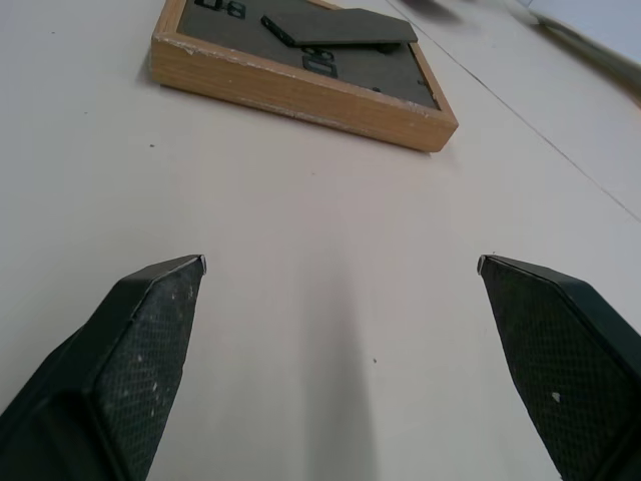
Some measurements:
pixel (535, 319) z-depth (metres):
0.077
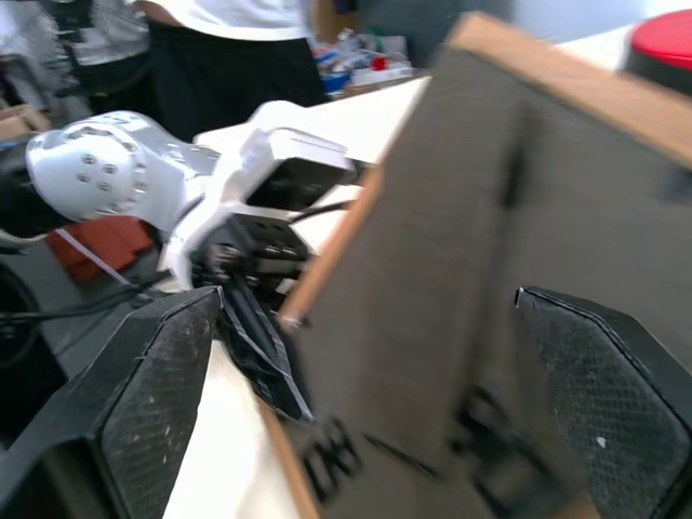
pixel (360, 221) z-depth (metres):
0.149
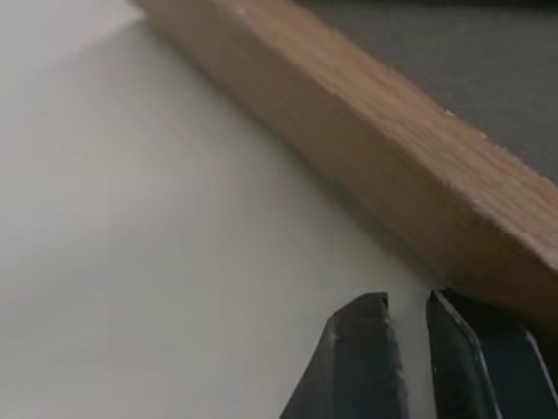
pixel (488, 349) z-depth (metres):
0.074
